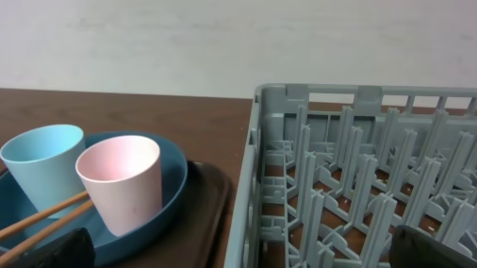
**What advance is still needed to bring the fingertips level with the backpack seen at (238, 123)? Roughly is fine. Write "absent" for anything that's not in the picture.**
absent

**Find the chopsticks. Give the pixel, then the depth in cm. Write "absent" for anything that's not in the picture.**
(12, 232), 25 centimeters

